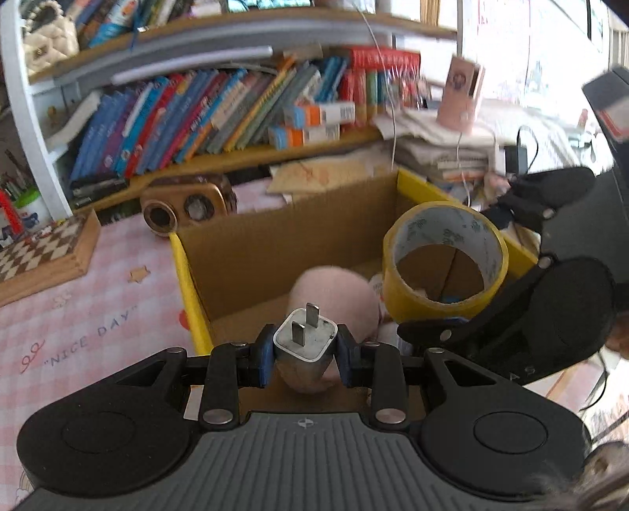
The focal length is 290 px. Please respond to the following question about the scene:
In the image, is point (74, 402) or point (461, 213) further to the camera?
point (461, 213)

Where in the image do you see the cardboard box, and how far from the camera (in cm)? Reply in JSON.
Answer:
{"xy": [275, 243], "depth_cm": 26.9}

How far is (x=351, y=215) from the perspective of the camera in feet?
0.953

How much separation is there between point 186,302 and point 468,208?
7.66 inches

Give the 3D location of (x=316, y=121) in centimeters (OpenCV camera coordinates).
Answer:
(2.5, -28.0, 54.1)

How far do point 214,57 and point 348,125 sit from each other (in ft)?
1.073

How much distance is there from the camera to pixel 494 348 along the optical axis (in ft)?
0.324

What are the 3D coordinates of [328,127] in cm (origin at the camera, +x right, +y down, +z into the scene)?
(5.2, -27.9, 56.4)

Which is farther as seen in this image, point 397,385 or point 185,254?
point 185,254

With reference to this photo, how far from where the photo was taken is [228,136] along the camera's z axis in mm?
552

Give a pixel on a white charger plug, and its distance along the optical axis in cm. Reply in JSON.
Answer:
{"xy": [305, 338], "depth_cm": 13.1}

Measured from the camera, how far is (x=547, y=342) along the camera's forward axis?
0.081m

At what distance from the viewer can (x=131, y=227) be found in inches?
17.63

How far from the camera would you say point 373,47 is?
1.832ft

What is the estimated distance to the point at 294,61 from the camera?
51.2 cm

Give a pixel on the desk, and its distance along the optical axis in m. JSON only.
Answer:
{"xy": [79, 315], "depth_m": 0.302}

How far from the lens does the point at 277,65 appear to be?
1.645 feet

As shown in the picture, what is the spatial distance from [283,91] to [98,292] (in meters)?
0.502

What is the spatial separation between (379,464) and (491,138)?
61.3 centimetres

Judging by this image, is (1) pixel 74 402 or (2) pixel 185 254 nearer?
(1) pixel 74 402
